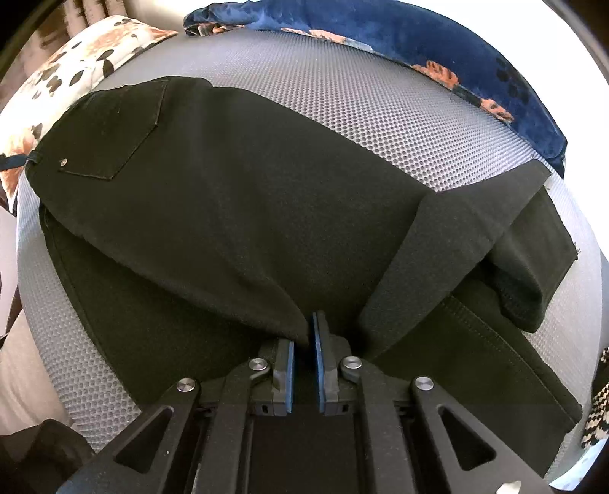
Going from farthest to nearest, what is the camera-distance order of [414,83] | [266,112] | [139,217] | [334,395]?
[414,83] > [266,112] > [139,217] > [334,395]

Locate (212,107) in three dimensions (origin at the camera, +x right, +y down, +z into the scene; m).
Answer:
(-0.083, -0.138, 0.172)

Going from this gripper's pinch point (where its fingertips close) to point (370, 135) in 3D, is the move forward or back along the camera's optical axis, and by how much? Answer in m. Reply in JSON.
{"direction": "forward", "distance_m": 0.051}

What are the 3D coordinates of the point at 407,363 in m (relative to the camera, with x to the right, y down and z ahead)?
(0.060, 0.062, 0.114)

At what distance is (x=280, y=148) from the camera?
0.157m

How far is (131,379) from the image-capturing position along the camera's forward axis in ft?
0.319

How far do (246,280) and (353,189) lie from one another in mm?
87

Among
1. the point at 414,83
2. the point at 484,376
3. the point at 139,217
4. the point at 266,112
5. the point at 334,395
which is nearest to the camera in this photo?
the point at 334,395

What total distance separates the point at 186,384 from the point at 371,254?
0.114 m

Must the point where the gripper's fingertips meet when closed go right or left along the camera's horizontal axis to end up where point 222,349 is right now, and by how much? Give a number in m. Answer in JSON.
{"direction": "left", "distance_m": 0.044}

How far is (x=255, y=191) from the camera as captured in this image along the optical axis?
0.474 ft

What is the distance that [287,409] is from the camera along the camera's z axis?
63 millimetres

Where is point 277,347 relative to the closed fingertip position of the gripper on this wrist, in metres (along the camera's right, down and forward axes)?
(-0.011, 0.000, -0.041)

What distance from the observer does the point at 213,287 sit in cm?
11.8

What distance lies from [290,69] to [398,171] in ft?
0.675

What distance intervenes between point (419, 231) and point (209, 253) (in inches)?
5.05

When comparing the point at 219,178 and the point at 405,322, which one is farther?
the point at 219,178

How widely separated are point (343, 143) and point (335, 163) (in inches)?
0.94

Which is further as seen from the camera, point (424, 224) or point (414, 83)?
point (414, 83)

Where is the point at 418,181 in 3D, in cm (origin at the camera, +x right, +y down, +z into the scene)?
(9.4, -6.1, 16.6)

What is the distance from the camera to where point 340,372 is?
0.249ft

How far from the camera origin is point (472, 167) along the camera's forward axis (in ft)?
0.579

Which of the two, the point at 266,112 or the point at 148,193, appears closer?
the point at 148,193

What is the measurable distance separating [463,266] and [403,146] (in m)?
0.121

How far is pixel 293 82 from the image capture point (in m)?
0.211

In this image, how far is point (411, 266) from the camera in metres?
0.121

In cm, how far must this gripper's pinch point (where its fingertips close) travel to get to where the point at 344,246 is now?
4.8
